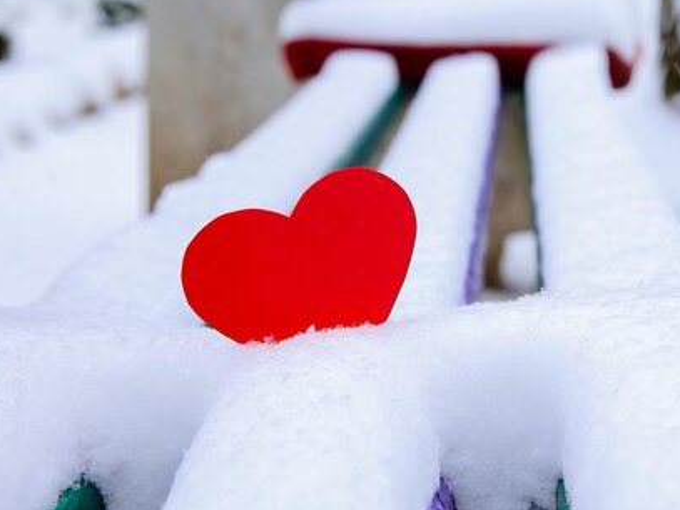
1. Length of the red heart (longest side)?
About 9.5 cm.
